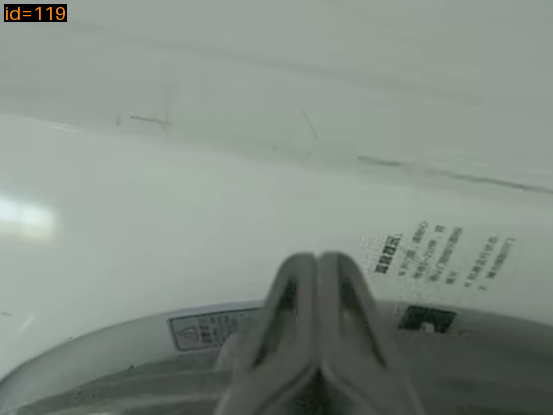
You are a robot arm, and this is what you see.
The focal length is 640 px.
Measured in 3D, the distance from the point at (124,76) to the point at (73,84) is 2 cm.
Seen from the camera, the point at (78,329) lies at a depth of 28 cm.
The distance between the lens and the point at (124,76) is 25 cm.
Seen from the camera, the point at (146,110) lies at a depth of 23 cm.
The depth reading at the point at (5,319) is 28 cm.
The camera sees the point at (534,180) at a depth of 23 cm.
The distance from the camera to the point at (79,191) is 23 cm.
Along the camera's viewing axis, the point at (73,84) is 24 cm out.
